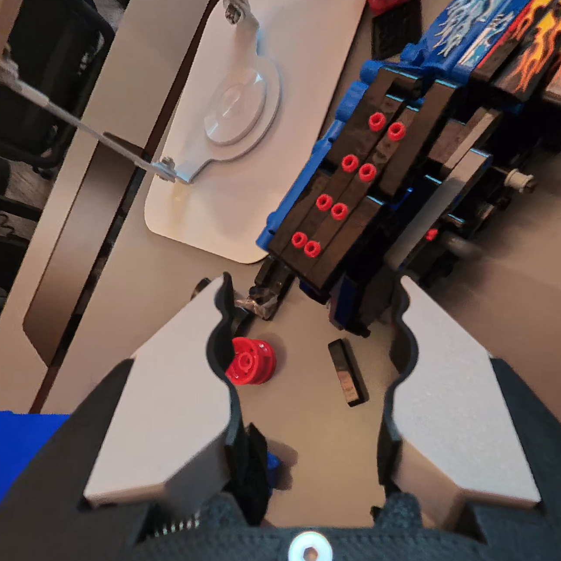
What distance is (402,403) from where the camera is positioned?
7.3 cm

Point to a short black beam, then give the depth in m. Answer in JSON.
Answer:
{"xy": [345, 372], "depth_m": 0.194}

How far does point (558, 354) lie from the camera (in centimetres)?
14.5

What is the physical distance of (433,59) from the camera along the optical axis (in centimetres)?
13.9

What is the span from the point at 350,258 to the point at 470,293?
9.0 cm

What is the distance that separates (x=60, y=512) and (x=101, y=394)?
27 mm

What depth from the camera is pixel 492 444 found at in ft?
0.203

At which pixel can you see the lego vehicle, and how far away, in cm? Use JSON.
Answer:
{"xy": [393, 167], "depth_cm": 12.1}

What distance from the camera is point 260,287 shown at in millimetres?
246

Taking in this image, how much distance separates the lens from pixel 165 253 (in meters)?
0.327

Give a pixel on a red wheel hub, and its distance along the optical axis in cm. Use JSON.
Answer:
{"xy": [253, 361], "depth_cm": 22.4}

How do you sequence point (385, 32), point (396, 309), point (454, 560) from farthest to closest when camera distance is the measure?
point (385, 32) > point (396, 309) > point (454, 560)

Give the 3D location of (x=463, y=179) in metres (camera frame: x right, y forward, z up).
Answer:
(0.068, 0.127, 0.036)

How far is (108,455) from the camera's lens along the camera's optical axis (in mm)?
67

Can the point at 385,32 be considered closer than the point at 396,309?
No

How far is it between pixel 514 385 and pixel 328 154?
0.326ft

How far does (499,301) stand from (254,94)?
0.760 ft

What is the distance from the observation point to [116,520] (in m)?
0.056

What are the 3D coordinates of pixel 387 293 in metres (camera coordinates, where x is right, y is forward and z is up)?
(0.049, 0.153, -0.007)
